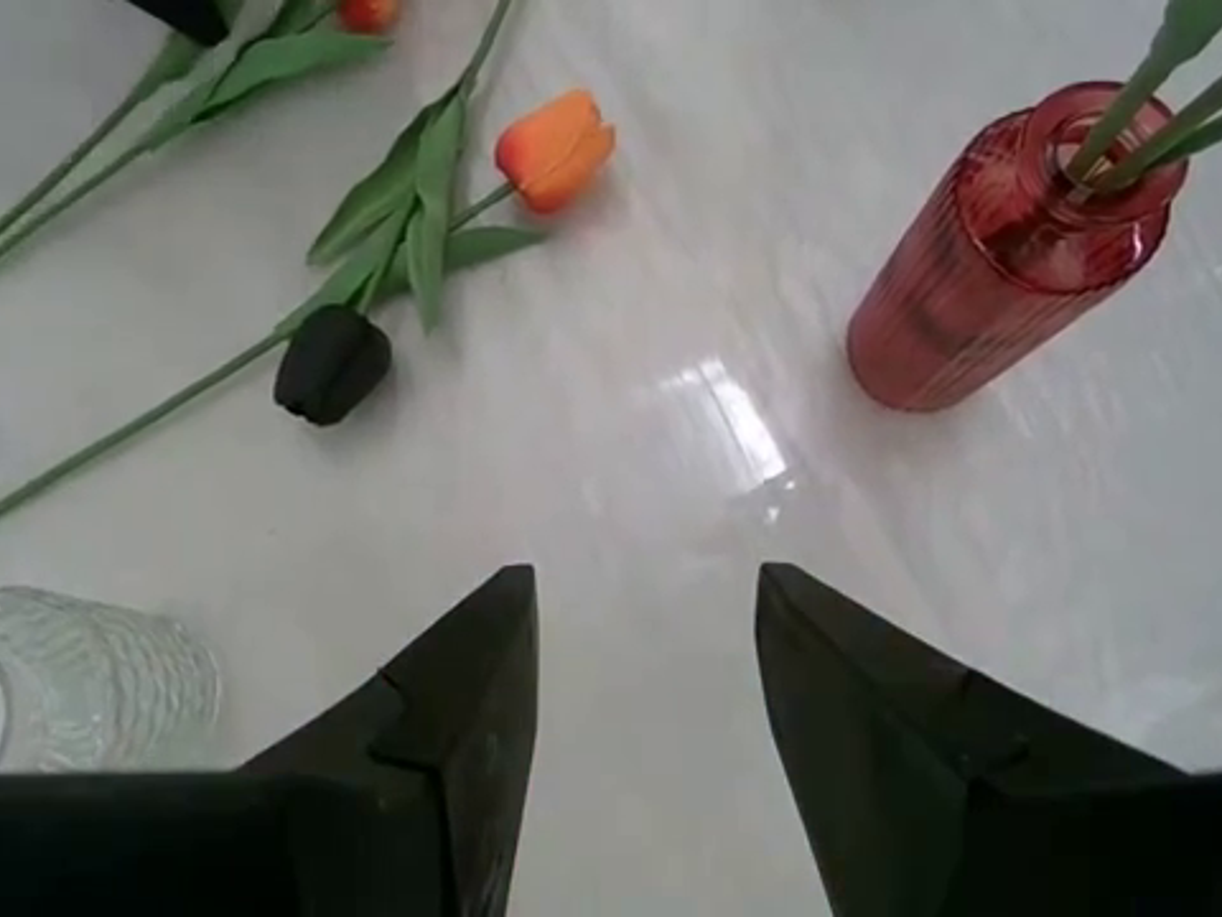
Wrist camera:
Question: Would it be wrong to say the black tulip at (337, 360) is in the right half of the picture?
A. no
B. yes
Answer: B. yes

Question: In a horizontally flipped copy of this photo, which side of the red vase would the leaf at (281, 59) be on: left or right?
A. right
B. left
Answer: A. right

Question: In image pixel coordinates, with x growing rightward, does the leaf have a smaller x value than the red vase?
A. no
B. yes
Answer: B. yes

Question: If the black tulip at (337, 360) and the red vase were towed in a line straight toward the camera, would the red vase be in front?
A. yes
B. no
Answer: A. yes

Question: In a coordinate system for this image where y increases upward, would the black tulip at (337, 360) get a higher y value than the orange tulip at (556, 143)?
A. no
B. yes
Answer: A. no

